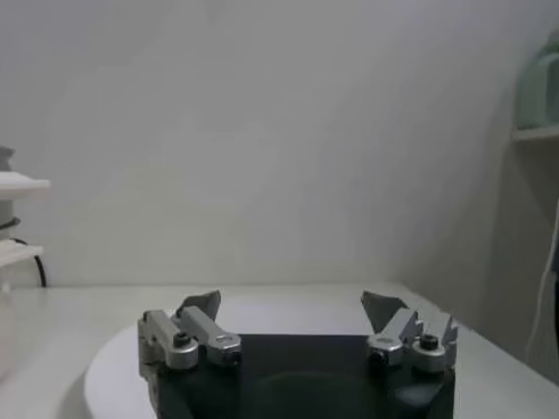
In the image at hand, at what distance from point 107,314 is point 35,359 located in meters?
0.132

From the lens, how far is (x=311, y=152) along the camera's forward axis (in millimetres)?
692

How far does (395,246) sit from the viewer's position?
0.745 m

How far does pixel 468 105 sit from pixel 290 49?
36.8 cm

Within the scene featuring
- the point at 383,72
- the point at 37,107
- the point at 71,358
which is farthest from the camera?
the point at 383,72

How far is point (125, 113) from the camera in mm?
630

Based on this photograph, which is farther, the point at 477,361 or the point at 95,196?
the point at 95,196

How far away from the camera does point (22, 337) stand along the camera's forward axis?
1.472 feet

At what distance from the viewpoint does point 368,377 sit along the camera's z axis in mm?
139

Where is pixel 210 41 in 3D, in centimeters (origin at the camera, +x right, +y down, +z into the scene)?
(-11.9, -28.8, 63.7)

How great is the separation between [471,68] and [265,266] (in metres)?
0.554

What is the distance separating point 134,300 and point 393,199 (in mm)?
503

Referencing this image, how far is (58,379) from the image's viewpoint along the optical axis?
36.1cm

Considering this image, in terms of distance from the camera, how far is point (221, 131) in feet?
2.161

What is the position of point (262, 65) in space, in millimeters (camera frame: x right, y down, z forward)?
(-30, -253, 657)

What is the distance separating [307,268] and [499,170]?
44.2 centimetres

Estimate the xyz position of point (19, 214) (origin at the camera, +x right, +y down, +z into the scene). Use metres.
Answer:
(-0.440, 0.009, 0.622)

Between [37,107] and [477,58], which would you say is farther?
[477,58]

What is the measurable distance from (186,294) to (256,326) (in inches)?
7.56

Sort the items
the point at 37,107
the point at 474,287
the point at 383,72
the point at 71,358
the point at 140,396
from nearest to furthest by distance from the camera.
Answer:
the point at 140,396 < the point at 71,358 < the point at 37,107 < the point at 383,72 < the point at 474,287

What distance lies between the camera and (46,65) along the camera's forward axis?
0.603 meters

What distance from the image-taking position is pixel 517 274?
0.801 m

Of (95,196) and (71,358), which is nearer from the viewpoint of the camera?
(71,358)
